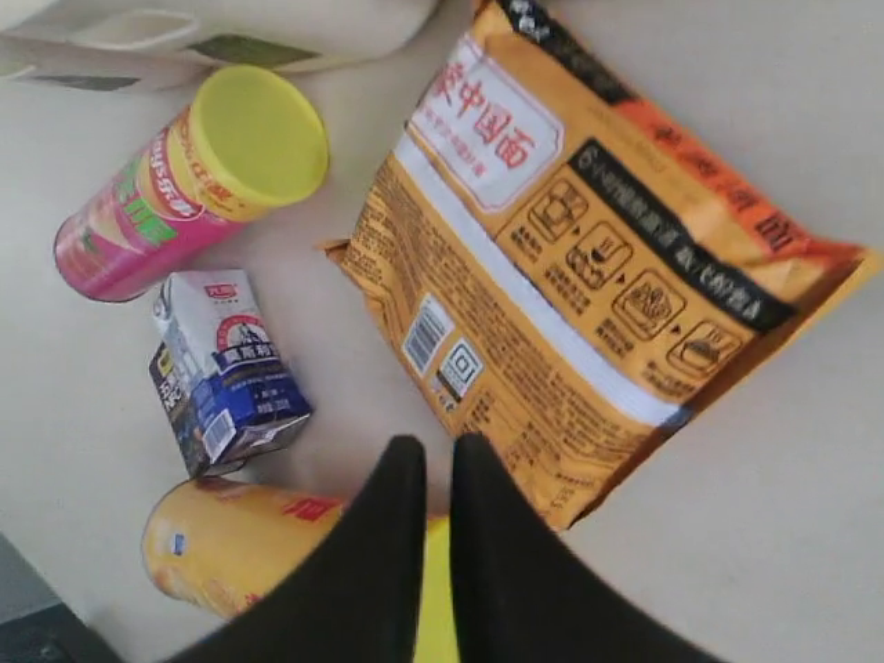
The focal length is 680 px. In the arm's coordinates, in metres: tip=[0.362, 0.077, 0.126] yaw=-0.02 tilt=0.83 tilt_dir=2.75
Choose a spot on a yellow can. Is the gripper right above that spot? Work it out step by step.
Yellow can: at (234, 544)
Where the gripper would land: (682, 401)
Offset right in the picture ≈ -0.200 m
Offset up in the picture ≈ -0.100 m
Picture right, in the arm's axes = (cos(yaw), sin(yaw)) = (cos(-0.02), sin(-0.02)) = (1.000, -0.020)
Picture up, in the arm's axes = (-sin(yaw), cos(yaw)) = (0.020, 1.000)
Move = offset right * picture right + offset up * picture up = -0.200 * (1.000, -0.020) + (-0.100) * (0.020, 1.000) = (-0.202, -0.096) m
New position = tip + move = (0.362, 0.077) + (-0.202, -0.096) = (0.160, -0.019) m
Length of the move = sqrt((-0.202)^2 + (-0.096)^2) = 0.224 m
Lined up (within 0.02 m)? 0.224 >= 0.02, so no
